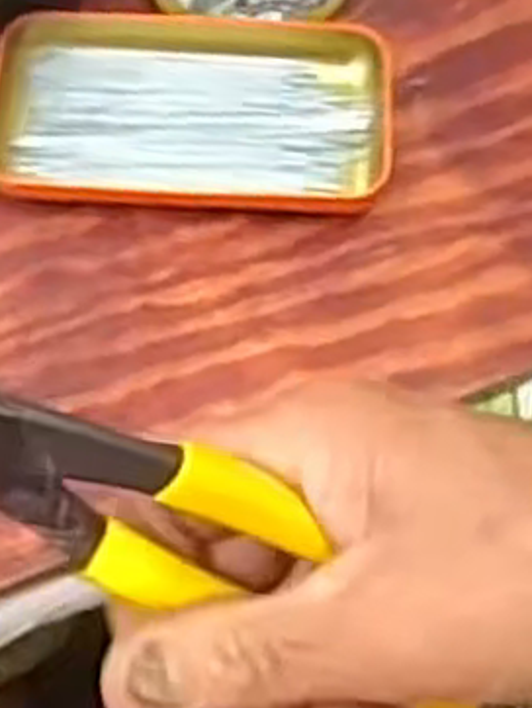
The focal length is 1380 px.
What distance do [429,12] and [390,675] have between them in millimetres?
332

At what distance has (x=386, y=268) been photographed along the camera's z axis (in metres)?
0.494

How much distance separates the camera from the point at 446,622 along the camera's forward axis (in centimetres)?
26.7

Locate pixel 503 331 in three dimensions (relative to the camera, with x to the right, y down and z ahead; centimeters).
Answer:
(8.2, -0.8, 48.7)

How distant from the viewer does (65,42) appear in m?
0.515

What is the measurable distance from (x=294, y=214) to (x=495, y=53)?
0.106m

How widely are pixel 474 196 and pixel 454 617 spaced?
0.870 ft

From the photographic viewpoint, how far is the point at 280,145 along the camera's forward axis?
0.506 m

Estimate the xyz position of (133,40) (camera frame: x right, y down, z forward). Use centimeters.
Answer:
(-5.1, -12.0, 52.1)

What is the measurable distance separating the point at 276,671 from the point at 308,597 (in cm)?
1.5

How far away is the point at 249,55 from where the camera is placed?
521 mm

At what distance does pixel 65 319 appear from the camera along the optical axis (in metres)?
0.479

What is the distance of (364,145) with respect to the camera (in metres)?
0.504

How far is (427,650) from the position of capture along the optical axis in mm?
268

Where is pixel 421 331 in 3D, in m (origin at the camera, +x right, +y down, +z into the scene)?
(0.054, -0.008, 0.484)

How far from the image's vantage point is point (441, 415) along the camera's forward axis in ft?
0.935

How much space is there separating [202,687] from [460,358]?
0.223 meters

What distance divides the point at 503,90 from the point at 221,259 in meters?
0.129
